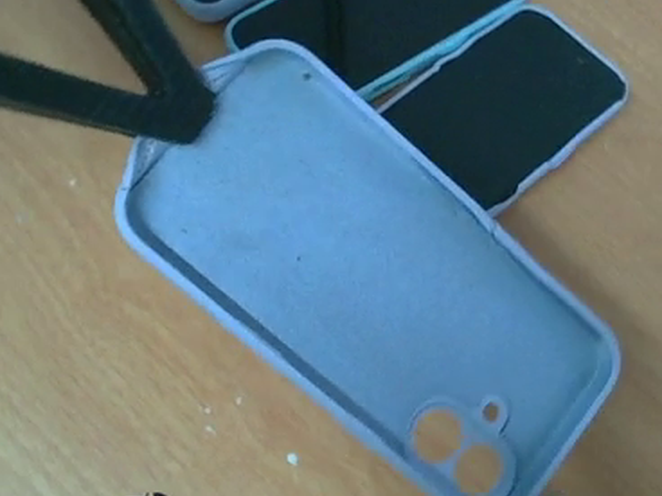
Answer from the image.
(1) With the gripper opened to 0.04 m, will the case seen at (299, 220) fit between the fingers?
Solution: no
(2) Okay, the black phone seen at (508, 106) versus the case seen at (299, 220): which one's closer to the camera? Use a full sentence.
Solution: Weighing the black phone seen at (508, 106) against the case seen at (299, 220) for camera distance, the nearer is the case.
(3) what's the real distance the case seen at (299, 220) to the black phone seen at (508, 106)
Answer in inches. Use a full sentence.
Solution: The distance separating the case seen at (299, 220) and the black phone seen at (508, 106) is roughly 7.0 in.
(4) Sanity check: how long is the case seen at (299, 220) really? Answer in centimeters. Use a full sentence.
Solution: At full length, the case seen at (299, 220) measures close to 14.2 cm.
